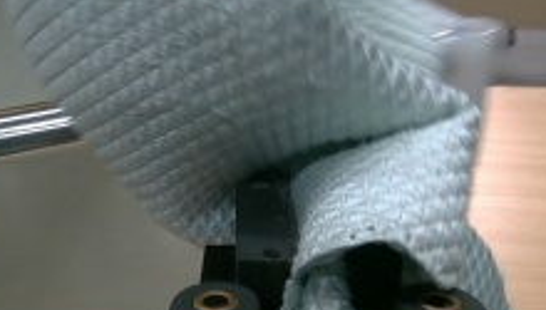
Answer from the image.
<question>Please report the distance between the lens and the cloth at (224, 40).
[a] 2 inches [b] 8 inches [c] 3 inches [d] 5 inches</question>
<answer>c</answer>
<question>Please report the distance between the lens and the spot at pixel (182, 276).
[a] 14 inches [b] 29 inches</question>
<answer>a</answer>
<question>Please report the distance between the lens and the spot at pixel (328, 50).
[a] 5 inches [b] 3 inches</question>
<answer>b</answer>
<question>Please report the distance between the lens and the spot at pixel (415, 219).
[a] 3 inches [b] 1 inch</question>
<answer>a</answer>
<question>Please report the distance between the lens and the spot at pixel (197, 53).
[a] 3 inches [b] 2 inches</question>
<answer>a</answer>
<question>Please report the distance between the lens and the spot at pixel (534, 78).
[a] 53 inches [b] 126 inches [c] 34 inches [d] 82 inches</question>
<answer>d</answer>
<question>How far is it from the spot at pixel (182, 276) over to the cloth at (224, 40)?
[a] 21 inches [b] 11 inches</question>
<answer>b</answer>
